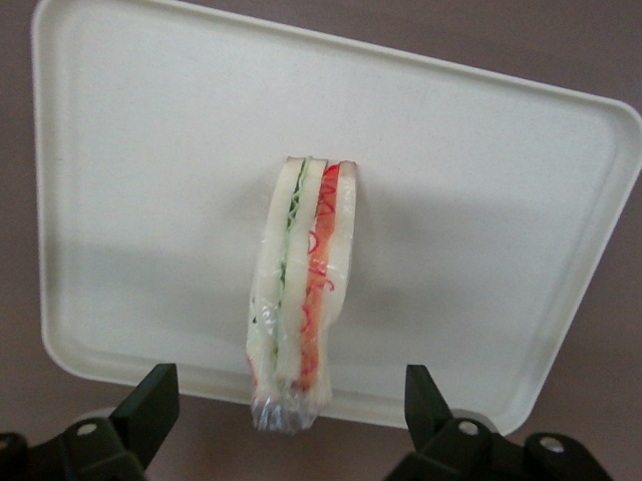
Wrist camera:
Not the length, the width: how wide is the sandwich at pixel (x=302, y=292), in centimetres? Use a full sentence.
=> To grasp the sandwich at pixel (x=302, y=292), the gripper must open about 4.8 centimetres.
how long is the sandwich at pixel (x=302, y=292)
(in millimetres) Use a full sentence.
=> The longest measurement of the sandwich at pixel (x=302, y=292) is around 159 millimetres.
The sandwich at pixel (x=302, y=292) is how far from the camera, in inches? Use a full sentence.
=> From where the picture was taken, the sandwich at pixel (x=302, y=292) is about 7.8 inches away.
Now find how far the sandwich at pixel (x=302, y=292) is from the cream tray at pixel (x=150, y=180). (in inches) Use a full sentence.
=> distance from the cream tray at pixel (x=150, y=180) to the sandwich at pixel (x=302, y=292) is roughly 5.5 inches
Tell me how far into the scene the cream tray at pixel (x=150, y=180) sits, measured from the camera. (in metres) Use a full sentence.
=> Measured from the camera, the cream tray at pixel (x=150, y=180) is 0.260 metres away.
